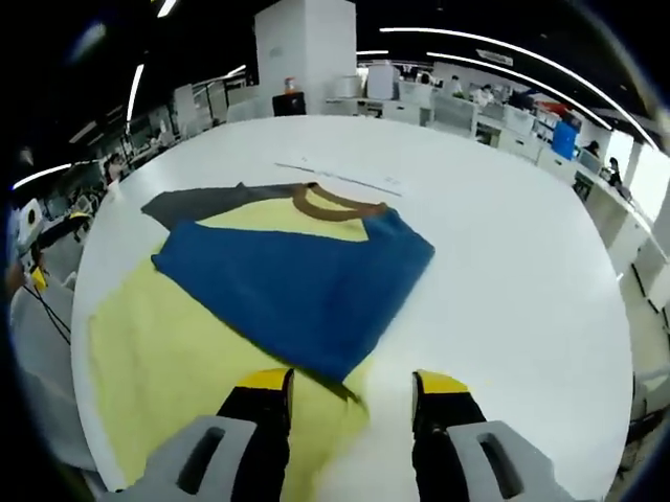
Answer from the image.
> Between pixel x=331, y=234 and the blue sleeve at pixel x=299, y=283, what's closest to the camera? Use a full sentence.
Measured from the camera, the closer of pixel x=331, y=234 and the blue sleeve at pixel x=299, y=283 is the blue sleeve at pixel x=299, y=283.
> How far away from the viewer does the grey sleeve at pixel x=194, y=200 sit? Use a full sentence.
The camera is separated from the grey sleeve at pixel x=194, y=200 by 0.337 metres.
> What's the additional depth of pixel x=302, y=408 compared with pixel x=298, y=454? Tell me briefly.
Depth-wise, pixel x=302, y=408 exceeds pixel x=298, y=454 by 0.023 metres.
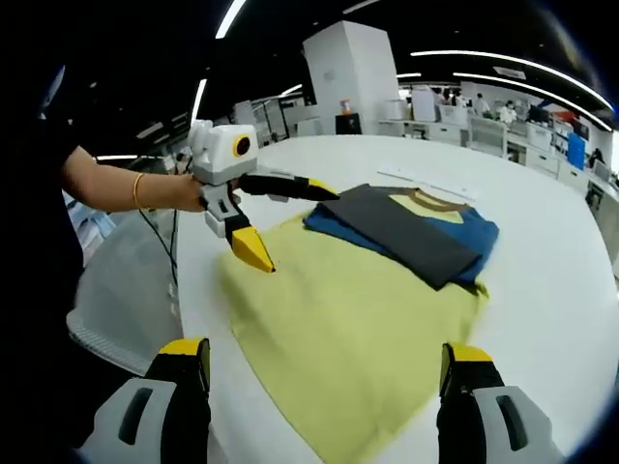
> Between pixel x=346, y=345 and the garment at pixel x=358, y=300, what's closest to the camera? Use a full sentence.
Measured from the camera, the closer of pixel x=346, y=345 and the garment at pixel x=358, y=300 is pixel x=346, y=345.
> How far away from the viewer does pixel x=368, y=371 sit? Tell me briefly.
The camera is separated from pixel x=368, y=371 by 0.156 metres.
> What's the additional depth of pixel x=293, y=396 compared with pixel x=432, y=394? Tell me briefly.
Depth-wise, pixel x=293, y=396 exceeds pixel x=432, y=394 by 0.027 metres.
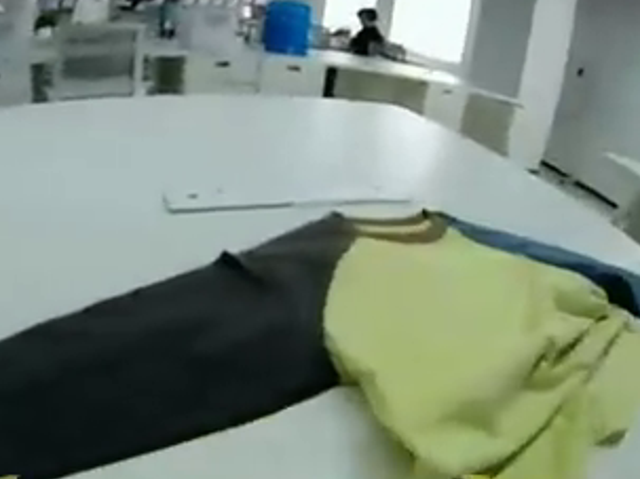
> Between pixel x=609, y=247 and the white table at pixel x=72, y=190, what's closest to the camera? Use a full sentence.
Measured from the camera, the closer of pixel x=609, y=247 and the white table at pixel x=72, y=190 is the white table at pixel x=72, y=190.
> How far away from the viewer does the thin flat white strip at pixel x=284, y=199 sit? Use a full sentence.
The camera is separated from the thin flat white strip at pixel x=284, y=199 by 0.470 metres.
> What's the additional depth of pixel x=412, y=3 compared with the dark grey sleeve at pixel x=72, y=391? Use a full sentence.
Depth-wise, pixel x=412, y=3 exceeds the dark grey sleeve at pixel x=72, y=391 by 4.906 metres.
